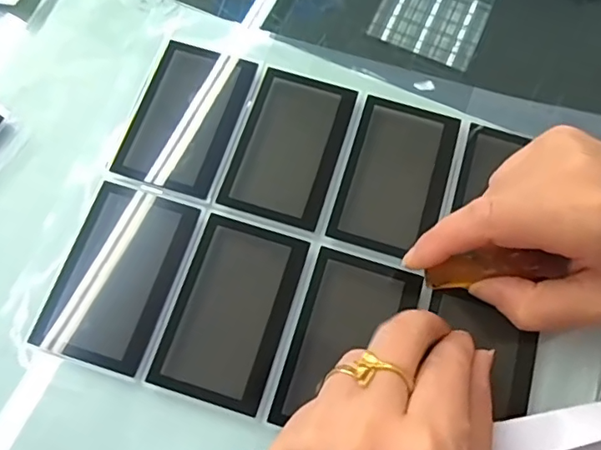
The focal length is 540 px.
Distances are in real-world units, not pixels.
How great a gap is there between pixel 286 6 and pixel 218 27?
43mm

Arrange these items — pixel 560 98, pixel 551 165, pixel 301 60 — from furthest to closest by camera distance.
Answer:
pixel 560 98 → pixel 301 60 → pixel 551 165

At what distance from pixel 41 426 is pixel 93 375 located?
0.101ft

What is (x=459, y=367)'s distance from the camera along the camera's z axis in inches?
7.99

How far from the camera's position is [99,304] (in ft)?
0.835

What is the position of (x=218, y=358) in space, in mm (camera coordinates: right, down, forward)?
(-38, 62, 247)

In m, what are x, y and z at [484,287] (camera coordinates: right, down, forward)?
(0.082, 0.028, 0.240)

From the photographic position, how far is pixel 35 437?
23.7 cm

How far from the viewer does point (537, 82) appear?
483 mm

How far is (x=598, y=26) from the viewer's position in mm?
460

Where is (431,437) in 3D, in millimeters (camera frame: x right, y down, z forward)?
(41, 67, 169)

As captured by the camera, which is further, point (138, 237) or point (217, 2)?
point (217, 2)

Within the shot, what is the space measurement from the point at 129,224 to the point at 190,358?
7.4cm

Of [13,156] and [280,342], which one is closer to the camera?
[280,342]

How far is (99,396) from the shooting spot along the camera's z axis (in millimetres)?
240

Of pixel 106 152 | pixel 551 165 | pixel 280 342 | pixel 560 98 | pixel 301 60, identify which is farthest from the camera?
pixel 560 98

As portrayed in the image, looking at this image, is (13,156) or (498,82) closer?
(13,156)

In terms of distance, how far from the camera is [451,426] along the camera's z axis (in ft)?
0.577

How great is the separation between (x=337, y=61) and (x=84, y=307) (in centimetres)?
18.8

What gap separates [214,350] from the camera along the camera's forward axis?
249 mm

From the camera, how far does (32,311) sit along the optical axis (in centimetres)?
25.1

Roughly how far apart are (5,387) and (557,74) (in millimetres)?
477

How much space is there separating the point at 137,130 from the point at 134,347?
0.115 m
